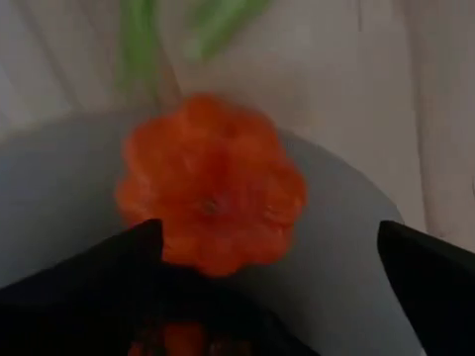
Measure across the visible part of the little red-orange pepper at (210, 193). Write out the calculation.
Real span ≈ 7.3 cm
Edges: (166, 113), (249, 263)
Apparent span = sqrt((249 - 166)^2 + (263 - 113)^2) = 171 px
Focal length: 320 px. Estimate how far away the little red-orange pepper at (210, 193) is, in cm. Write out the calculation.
Distance = focal length * real span / apparent span = 320 * 7.3 / 171 = 13.7 cm
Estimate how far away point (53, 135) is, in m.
0.16
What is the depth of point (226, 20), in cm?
13.9
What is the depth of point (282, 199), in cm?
13.3
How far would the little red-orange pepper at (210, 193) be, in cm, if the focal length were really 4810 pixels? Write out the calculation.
Distance = focal length * real span / apparent span = 4810 * 7.3 / 171 = 205.3 cm
